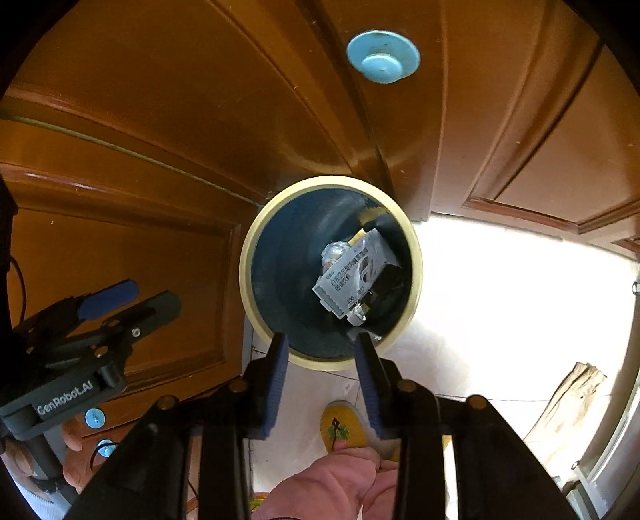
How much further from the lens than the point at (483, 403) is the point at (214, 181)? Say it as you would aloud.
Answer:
thirty-two centimetres
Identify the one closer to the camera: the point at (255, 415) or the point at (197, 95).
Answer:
the point at (255, 415)
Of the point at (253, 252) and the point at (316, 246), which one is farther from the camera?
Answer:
the point at (316, 246)
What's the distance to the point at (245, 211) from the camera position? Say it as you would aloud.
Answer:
fifty centimetres
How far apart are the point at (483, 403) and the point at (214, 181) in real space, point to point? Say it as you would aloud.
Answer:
forty-five centimetres
